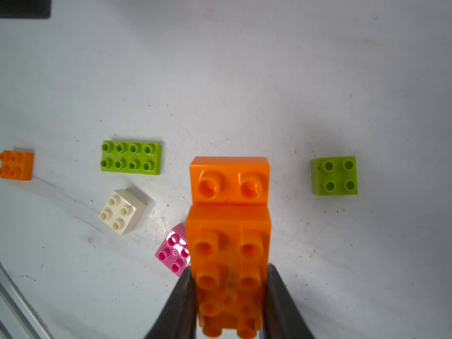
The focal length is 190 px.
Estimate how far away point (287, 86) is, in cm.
19.2
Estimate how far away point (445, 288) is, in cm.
16.7
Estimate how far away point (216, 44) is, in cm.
20.3
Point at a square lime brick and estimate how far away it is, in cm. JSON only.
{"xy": [334, 175], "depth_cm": 16.5}
